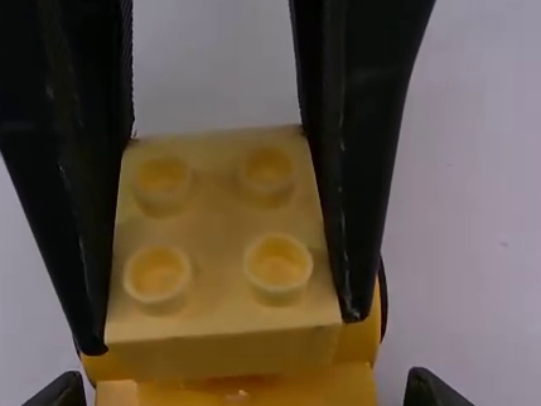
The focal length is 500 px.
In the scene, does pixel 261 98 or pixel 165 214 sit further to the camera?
pixel 261 98

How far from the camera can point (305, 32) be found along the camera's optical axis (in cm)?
9.2

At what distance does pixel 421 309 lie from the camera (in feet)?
0.393

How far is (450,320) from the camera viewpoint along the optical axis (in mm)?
118

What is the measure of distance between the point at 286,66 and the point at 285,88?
1.1 centimetres

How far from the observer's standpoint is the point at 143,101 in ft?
0.525

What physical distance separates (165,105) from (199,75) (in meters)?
0.017

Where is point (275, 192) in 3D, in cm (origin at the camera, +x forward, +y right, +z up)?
(8.2, 0.1, 0.2)

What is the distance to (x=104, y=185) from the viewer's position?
7.4 cm

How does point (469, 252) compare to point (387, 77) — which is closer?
point (387, 77)

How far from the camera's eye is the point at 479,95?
160 mm

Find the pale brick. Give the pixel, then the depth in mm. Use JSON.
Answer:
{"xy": [218, 251], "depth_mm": 77}

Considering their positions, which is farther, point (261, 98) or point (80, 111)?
point (261, 98)

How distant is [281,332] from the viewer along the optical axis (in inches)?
2.84

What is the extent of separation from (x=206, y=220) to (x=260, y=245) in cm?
1.1

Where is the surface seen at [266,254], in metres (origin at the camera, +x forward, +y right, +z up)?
(0.076, -0.001, -0.008)

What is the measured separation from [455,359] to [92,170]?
3.54 inches

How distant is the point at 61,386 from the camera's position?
82mm
